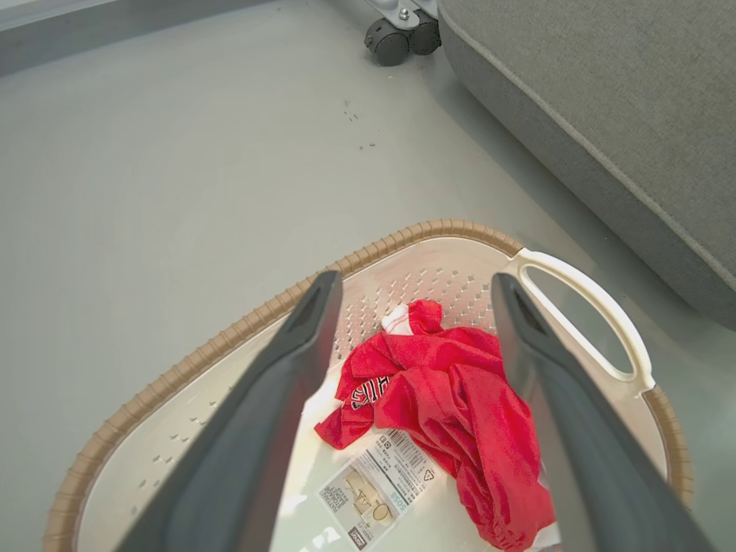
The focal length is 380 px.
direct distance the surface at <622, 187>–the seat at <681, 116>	8.3 centimetres.
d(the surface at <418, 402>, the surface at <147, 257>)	28.9 centimetres.
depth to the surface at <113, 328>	34.5 centimetres.
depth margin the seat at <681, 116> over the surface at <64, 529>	11.0 centimetres.
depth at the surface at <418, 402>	25.6 centimetres.
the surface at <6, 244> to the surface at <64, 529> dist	32.4 centimetres.
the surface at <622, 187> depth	34.0 centimetres.
